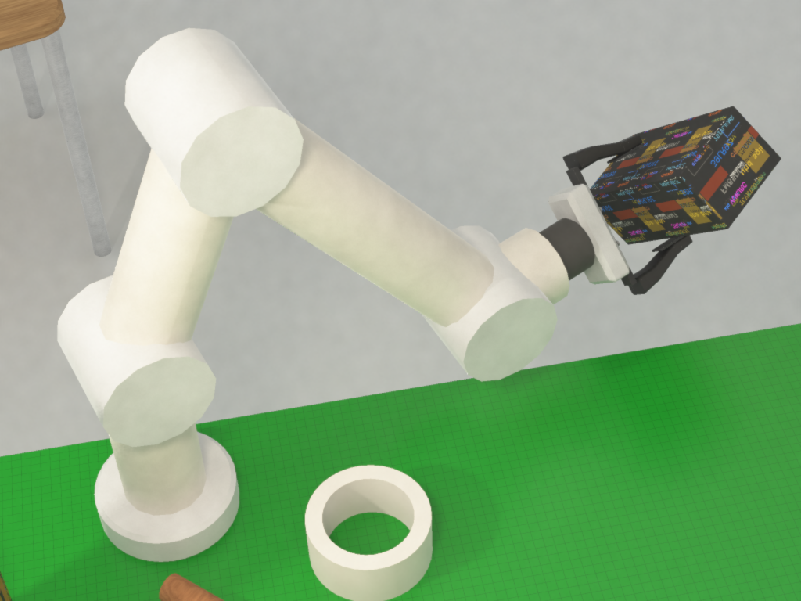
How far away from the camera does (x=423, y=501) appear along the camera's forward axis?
125.4 cm

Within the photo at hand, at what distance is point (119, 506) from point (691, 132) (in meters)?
0.592

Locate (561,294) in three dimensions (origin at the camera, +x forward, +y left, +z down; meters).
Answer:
(1.306, -0.139, -0.005)

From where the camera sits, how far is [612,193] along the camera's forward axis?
1389 mm

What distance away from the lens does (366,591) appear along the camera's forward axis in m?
1.232

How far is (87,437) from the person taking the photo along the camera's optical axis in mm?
2150

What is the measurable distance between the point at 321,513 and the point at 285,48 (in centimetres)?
163.9

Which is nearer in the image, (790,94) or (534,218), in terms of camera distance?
(534,218)

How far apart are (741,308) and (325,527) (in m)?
1.177

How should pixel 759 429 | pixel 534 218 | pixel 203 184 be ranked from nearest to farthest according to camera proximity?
pixel 203 184, pixel 759 429, pixel 534 218

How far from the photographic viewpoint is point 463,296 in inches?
48.59

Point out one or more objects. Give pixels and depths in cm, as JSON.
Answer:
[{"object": "box", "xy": [685, 178], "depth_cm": 128.4}]

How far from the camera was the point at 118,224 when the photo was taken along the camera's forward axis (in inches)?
96.36

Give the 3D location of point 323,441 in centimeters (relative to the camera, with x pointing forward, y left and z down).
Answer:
(136.0, 6.9, 12.7)

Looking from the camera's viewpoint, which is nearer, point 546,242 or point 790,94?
point 546,242

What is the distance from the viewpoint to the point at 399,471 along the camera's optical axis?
127.6 cm

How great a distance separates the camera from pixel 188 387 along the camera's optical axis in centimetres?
115.1

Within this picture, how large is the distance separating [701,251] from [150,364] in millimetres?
1419
